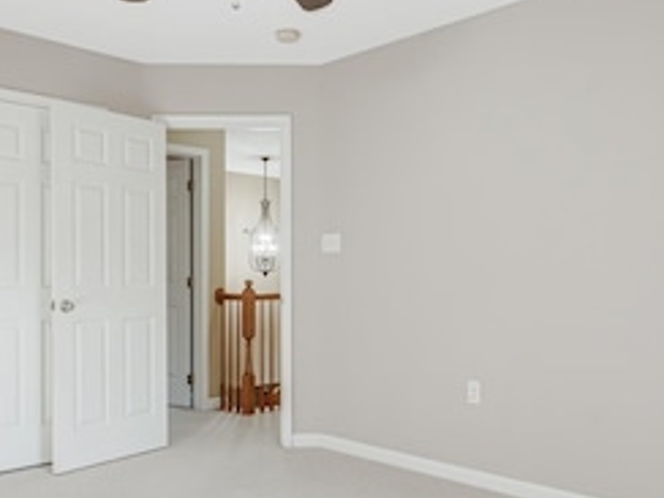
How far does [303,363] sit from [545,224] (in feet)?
6.10

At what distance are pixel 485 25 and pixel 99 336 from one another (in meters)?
2.75

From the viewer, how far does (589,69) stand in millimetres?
3467

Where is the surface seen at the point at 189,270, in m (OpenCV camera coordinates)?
(-1.19, 0.20, 6.36)

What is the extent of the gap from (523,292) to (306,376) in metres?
1.64

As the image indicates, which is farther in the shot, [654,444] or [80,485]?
[80,485]

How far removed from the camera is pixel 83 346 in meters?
4.32

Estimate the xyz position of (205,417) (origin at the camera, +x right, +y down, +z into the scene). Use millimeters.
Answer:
(-961, 1296, 5755)

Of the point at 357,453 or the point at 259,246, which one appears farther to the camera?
the point at 259,246

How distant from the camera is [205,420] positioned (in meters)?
5.64

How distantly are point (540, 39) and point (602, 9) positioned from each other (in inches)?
13.0

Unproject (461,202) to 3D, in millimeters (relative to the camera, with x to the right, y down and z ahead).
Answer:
(684, -236, 4013)

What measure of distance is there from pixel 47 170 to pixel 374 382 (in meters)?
2.23

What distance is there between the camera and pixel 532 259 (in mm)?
3675

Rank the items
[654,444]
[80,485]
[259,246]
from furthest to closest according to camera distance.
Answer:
[259,246] > [80,485] > [654,444]

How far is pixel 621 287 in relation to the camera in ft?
10.9

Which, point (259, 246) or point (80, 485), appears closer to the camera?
point (80, 485)

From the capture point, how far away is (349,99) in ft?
15.2

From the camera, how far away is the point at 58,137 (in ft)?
13.9

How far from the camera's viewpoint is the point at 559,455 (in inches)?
139

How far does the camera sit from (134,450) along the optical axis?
453 cm

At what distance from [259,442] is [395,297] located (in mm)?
1385

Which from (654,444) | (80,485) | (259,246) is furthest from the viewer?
(259,246)
